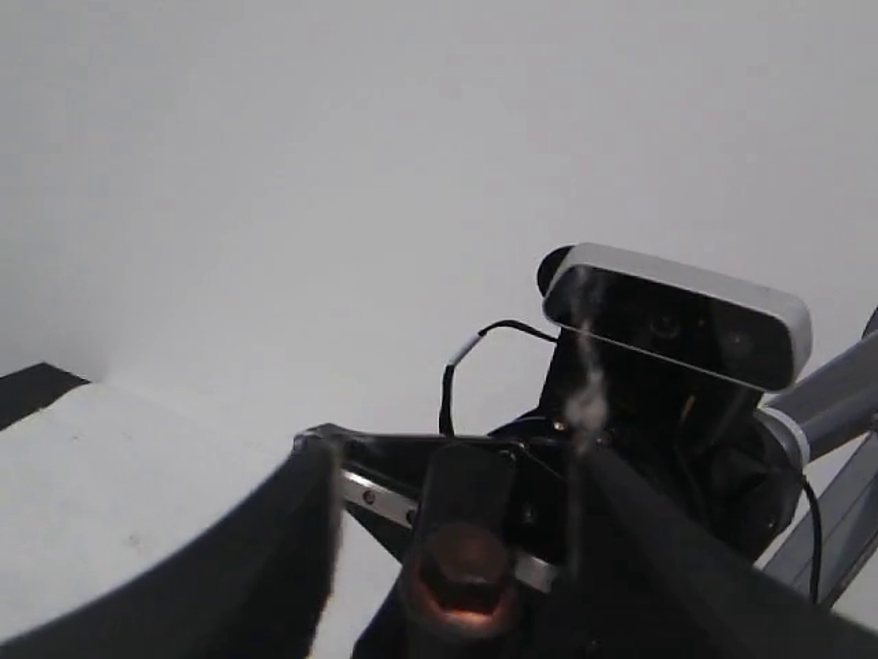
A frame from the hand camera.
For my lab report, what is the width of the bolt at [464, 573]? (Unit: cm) 1.8 cm
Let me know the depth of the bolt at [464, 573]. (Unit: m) 0.131 m
